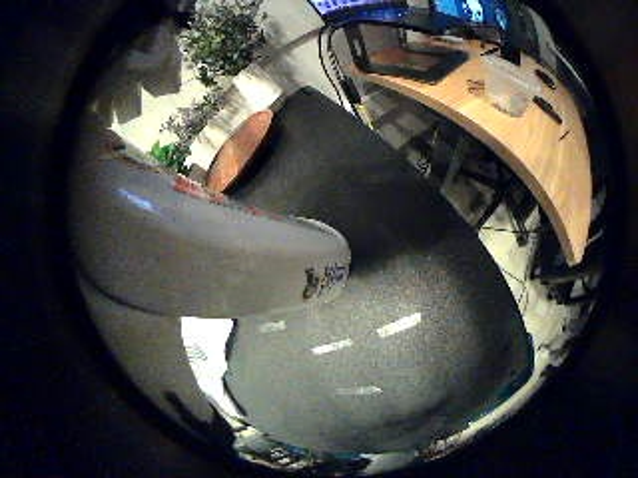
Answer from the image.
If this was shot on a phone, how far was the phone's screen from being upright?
58°

